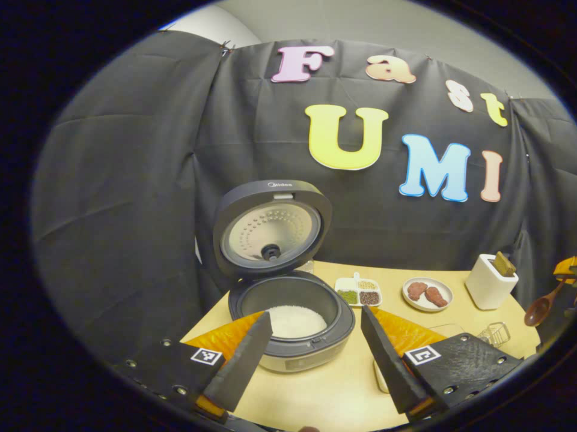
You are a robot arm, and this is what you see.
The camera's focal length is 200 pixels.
Operator: Check which of the point at <421, 317> and the point at <310, 179> is farther from the camera.
Robot: the point at <310, 179>
Operator: What's the distance from my viewpoint to the point at <342, 260>? (Unit: mm) Roughly is fine.
Robot: 877 mm
Operator: At what distance from the camera does the point at <389, 208> appear? (Unit: mm) Roughly is fine.
Robot: 757 mm
Operator: please estimate depth for the point at <178, 156>
(Unit: mm) Roughly is fine.
Robot: 750 mm
Operator: Of the two, the point at <243, 242> and the point at <309, 176>, which one is farther back?
Robot: the point at <309, 176>
